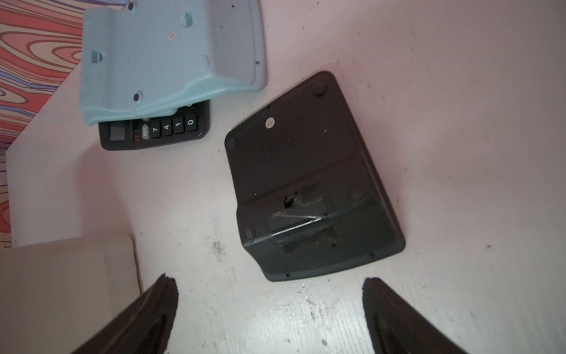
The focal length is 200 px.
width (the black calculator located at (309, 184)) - 11.5 centimeters.
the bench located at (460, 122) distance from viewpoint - 13.3 centimeters.
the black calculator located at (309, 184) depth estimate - 14.7 centimeters.
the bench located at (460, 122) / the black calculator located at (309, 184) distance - 10.7 centimeters.
